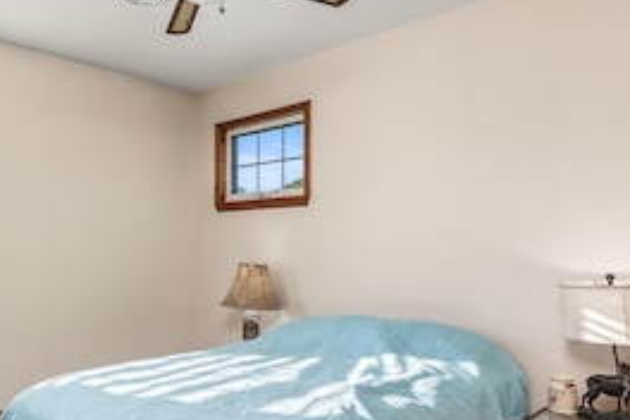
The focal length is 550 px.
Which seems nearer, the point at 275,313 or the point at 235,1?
the point at 235,1

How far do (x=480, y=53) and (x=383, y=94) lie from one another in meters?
0.65

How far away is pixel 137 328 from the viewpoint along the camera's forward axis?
4267mm

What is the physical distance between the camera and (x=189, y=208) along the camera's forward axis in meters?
4.72

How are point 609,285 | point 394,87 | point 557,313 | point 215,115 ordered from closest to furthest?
point 609,285 < point 557,313 < point 394,87 < point 215,115

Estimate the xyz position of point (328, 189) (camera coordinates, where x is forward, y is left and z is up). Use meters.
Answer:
(3.83, -0.07, 0.13)

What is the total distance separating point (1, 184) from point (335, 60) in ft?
7.79

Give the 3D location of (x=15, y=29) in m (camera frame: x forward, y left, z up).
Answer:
(3.37, 1.87, 1.11)

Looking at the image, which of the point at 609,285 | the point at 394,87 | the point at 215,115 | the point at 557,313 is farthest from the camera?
the point at 215,115

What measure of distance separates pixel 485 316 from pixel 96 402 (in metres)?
2.05

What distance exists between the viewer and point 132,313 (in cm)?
424

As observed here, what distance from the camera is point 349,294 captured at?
3668 millimetres

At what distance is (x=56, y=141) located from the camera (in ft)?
12.5

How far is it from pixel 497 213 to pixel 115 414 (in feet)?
7.11

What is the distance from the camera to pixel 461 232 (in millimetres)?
3181

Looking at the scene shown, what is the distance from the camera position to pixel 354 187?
3.69 m

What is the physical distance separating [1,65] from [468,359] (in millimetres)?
3375

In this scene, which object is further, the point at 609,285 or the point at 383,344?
the point at 383,344

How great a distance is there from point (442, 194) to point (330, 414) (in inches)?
68.3

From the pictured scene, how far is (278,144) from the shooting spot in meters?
4.21

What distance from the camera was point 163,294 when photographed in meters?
4.47

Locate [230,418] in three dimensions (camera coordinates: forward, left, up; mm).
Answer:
(1797, 290, -698)

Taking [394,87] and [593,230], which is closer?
[593,230]
